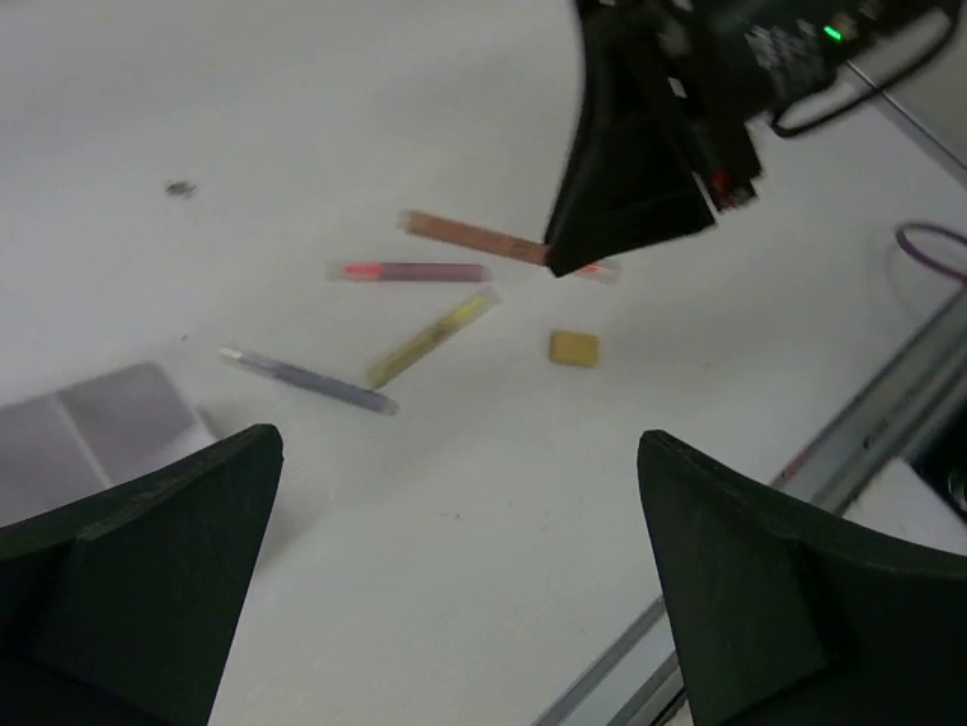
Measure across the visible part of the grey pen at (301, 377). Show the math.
Physical span ≈ 12.5 cm
Edge pixels: (219, 351), (398, 409)
Span in the image = √((398 − 219)² + (409 − 351)²) = 188 px
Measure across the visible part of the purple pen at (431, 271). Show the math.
Physical span ≈ 11.4 cm
Edge pixels: (334, 270), (488, 273)
Span in the image = √((488 − 334)² + (273 − 270)²) = 154 px
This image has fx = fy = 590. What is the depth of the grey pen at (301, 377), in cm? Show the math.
Distance = focal length × physical span ÷ span in the image = 590 × 12.5 ÷ 188 = 39.2 cm
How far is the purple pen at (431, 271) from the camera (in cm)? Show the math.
Distance = focal length × physical span ÷ span in the image = 590 × 11.4 ÷ 154 = 43.7 cm
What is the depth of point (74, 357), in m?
0.374
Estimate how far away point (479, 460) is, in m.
0.395
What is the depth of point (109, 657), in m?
0.082
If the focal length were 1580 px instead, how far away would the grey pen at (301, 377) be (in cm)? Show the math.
Distance = focal length × physical span ÷ span in the image = 1580 × 12.5 ÷ 188 = 105.1 cm
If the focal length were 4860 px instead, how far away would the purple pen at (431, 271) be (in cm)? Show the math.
Distance = focal length × physical span ÷ span in the image = 4860 × 11.4 ÷ 154 = 359.8 cm
